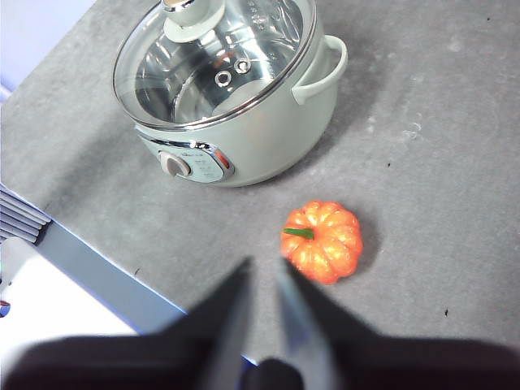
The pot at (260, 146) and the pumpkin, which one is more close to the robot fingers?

The pumpkin

